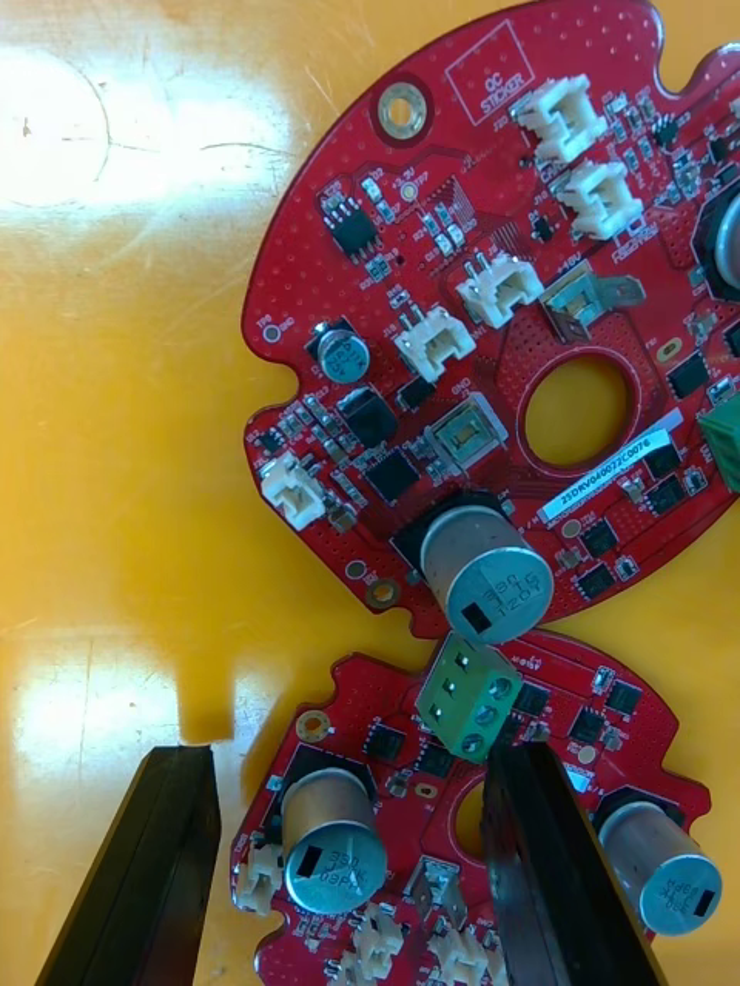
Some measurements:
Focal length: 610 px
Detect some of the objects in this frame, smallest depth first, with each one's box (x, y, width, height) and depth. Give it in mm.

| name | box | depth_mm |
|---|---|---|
| red circuit board | [242, 0, 498, 638] | 76 |
| red circuit board | [231, 632, 480, 354] | 116 |

